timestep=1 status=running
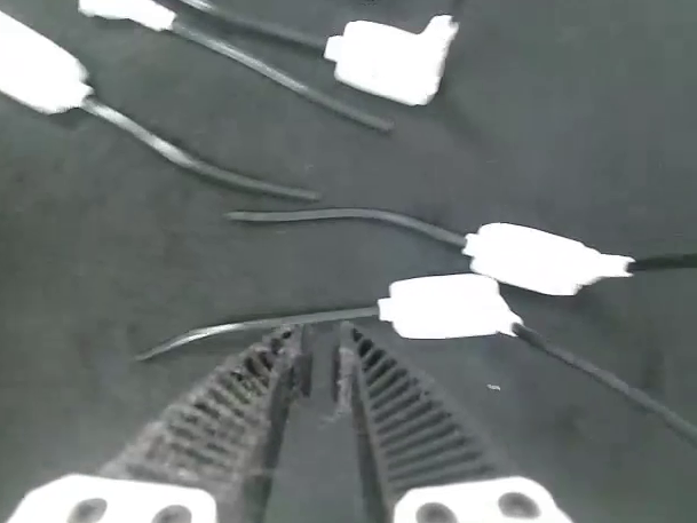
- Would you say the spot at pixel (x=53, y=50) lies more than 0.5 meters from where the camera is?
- No.
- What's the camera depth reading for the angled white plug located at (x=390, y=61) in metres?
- 0.272 meters.
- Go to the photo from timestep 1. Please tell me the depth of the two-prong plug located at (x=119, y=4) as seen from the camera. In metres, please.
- 0.265 meters.
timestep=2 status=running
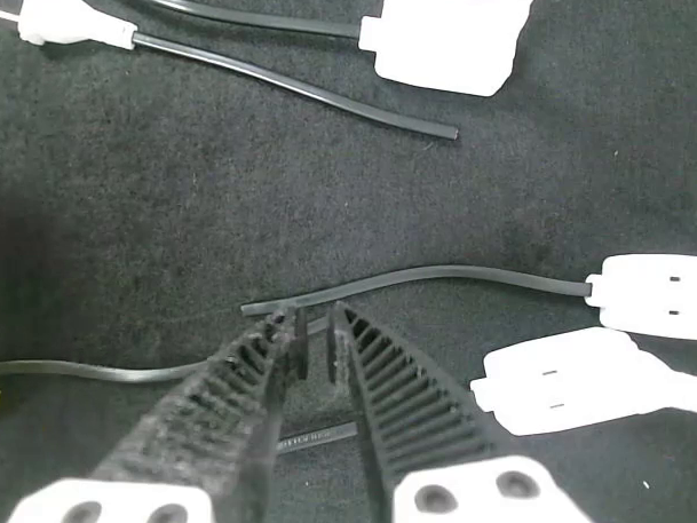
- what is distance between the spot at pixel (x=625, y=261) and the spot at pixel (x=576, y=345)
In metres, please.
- 0.035 meters.
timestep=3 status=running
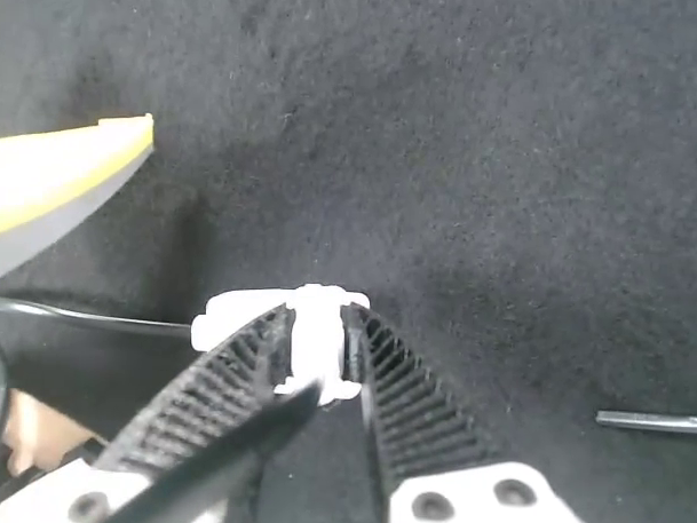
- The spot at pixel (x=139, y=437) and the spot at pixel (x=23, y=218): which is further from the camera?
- The spot at pixel (x=23, y=218).
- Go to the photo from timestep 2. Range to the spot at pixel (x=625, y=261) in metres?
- 0.189 meters.
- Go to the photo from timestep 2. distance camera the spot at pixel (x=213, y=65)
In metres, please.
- 0.203 meters.
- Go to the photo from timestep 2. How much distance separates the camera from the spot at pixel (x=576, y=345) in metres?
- 0.187 meters.
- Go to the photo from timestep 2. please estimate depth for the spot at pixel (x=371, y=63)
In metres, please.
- 0.202 meters.
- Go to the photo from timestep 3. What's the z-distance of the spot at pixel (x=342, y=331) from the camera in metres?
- 0.127 meters.
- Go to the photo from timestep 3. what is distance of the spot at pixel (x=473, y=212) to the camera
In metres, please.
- 0.159 meters.
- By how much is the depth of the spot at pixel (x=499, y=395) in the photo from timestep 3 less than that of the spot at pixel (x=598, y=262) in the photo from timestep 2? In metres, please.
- 0.034 meters.
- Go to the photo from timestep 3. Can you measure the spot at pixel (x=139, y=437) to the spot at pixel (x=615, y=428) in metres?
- 0.136 meters.
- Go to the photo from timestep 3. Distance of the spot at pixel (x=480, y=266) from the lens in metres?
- 0.160 meters.
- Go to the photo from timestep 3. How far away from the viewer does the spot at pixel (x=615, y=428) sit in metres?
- 0.157 meters.
